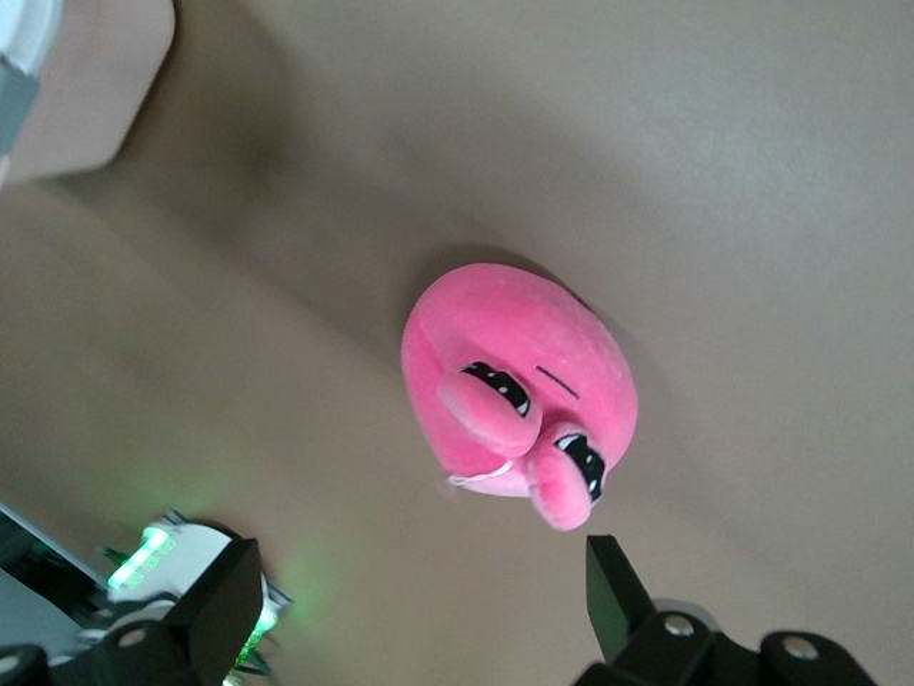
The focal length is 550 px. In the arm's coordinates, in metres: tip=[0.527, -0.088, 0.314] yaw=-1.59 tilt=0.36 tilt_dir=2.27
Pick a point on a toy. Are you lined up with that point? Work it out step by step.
Toy: pixel (521, 386)
Going straight down, the gripper lands at: (528, 330)
Offset right in the picture ≈ 0.002 m
Offset up in the picture ≈ -0.023 m
Picture right, in the arm's axes = (cos(yaw), sin(yaw)) = (cos(-1.59), sin(-1.59)) = (-0.019, -1.000)
Picture up, in the arm's axes = (-sin(yaw), cos(yaw)) = (1.000, -0.019)
Move = offset right · picture right + offset up · picture up = 0.002 · (-0.019, -1.000) + (-0.023) · (1.000, -0.019) = (-0.023, -0.002) m
Goal = tip + move = (0.527, -0.088) + (-0.023, -0.002) = (0.504, -0.090) m
Distance to move = √((-0.023)² + (-0.002)²) = 0.023 m
Lined up (within 0.02 m)? 0.023 ≥ 0.02, so no
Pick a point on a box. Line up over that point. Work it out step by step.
Box: pixel (70, 70)
Going straight down, the gripper lands at: (528, 330)
Offset right in the picture ≈ -0.311 m
Offset up in the picture ≈ 0.163 m
Picture right, in the arm's axes = (cos(yaw), sin(yaw)) = (cos(-1.59), sin(-1.59)) = (-0.019, -1.000)
Picture up, in the arm's axes = (-sin(yaw), cos(yaw)) = (1.000, -0.019)
Move = offset right · picture right + offset up · picture up = -0.311 · (-0.019, -1.000) + 0.163 · (1.000, -0.019) = (0.169, 0.308) m
Goal = tip + move = (0.527, -0.088) + (0.169, 0.308) = (0.696, 0.220) m
Distance to move = √(0.169² + 0.308²) = 0.351 m
Already lined up (within 0.02 m)? 0.351 ≥ 0.02, so no
